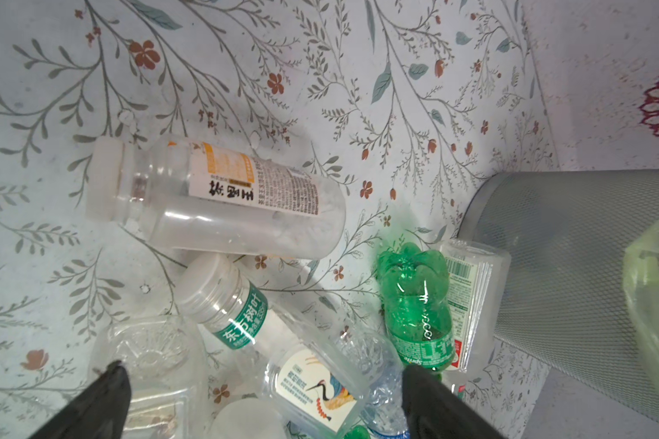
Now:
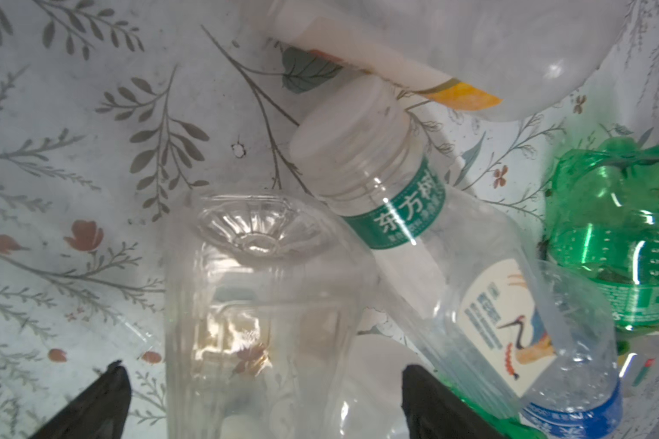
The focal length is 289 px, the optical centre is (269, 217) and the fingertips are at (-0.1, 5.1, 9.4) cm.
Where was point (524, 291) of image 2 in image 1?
[319, 365]
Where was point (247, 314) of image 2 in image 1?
[145, 403]
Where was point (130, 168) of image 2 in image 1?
[69, 312]
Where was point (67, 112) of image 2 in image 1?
[28, 286]
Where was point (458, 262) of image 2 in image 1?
[274, 354]
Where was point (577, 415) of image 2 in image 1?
[402, 437]
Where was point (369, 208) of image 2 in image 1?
[223, 327]
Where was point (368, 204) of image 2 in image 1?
[222, 324]
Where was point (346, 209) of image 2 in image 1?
[211, 328]
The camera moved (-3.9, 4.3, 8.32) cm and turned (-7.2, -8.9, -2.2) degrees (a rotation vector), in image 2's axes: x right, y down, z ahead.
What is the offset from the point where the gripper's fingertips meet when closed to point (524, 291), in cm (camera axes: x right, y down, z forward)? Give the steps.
Match in image 1: (319, 365)
Lens distortion: small
Without the rotation = (319, 365) rotated by (7.2, 8.9, 2.2) degrees = (358, 329)
Parallax in x = 358 - 524 = -166 px
Pixels from centre = 358 - 269 = 89 px
Depth = (focal length × move right - pixels from centre × move ahead) / parallax = (289 × (-3.9) - 89 × 8.32) / (-166) = (-1127.1 - 740.48) / (-166) = -1867.58 / (-166) = 11.3 cm
Right of the camera ≈ 10.1 cm
Down from the camera ≈ 2.7 cm
From the fingertips = (right, down, depth) - fingertips = (10.1, 2.7, 11.3) - (-0.1, 5.1, 9.4) = (10.2, -2.4, 1.9) cm
Between the fingers? no
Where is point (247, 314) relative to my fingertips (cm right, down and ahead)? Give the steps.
Match in image 1: (145, 403)
Lens distortion: small
Without the rotation = (145, 403) rotated by (7.2, 8.9, 2.2) degrees = (196, 344)
Parallax in x = 196 - 247 = -51 px
Pixels from centre = 196 - 269 = -73 px
Depth = (focal length × move right - pixels from centre × move ahead) / parallax = (289 × (-3.9) - (-73) × 8.32) / (-51) = (-1127.1 - (-607.36)) / (-51) = -519.74 / (-51) = 10.2 cm
Right of the camera ≈ -0.8 cm
Down from the camera ≈ 3.2 cm
From the fingertips = (right, down, depth) - fingertips = (-0.8, 3.2, 10.2) - (-0.1, 5.1, 9.4) = (-0.7, -1.9, 0.8) cm
Between the fingers? no
